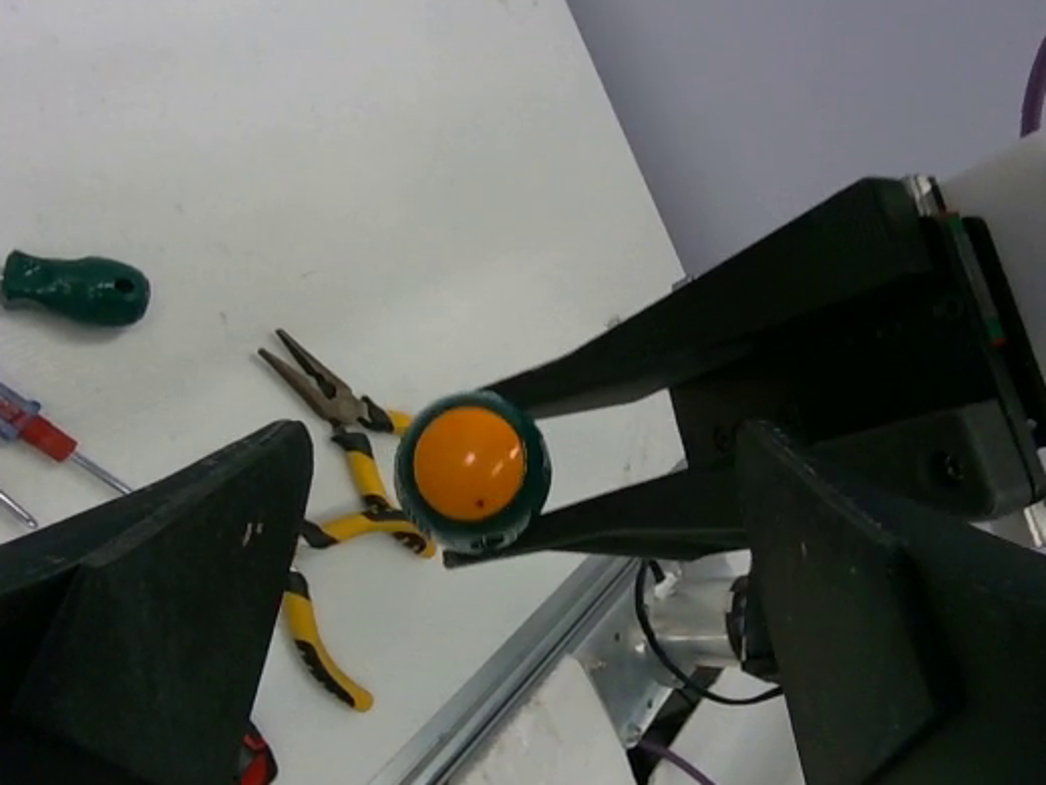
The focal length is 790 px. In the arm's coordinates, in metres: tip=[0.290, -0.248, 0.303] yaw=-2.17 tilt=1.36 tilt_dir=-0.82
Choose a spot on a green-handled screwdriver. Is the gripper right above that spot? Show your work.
Green-handled screwdriver: at (79, 288)
Spot straight below the gripper: (498, 441)
Offset right in the picture ≈ -0.024 m
Offset up in the picture ≈ 0.119 m
Picture right, in the arm's axes = (cos(yaw), sin(yaw)) = (cos(-2.17), sin(-2.17)) = (-0.564, -0.826)
Picture up, in the arm's axes = (-sin(yaw), cos(yaw)) = (0.826, -0.564)
Move = offset right · picture right + offset up · picture up = -0.024 · (-0.564, -0.826) + 0.119 · (0.826, -0.564) = (0.112, -0.047) m
Goal = tip + move = (0.290, -0.248) + (0.112, -0.047) = (0.402, -0.295) m
Distance to move = √(0.112² + (-0.047)²) = 0.121 m
Lined up (within 0.02 m)? 0.121 ≥ 0.02, so no
